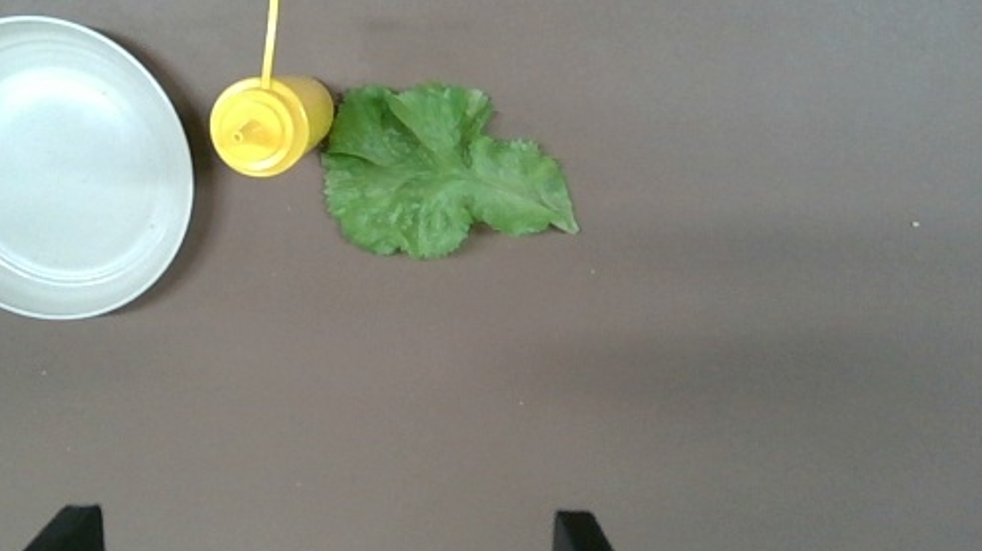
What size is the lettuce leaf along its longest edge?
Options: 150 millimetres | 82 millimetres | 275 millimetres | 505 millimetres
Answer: 150 millimetres
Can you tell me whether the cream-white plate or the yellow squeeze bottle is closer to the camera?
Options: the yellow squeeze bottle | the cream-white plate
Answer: the yellow squeeze bottle
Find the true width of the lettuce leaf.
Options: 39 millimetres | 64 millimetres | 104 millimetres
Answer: 104 millimetres
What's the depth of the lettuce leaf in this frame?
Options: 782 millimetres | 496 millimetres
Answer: 496 millimetres
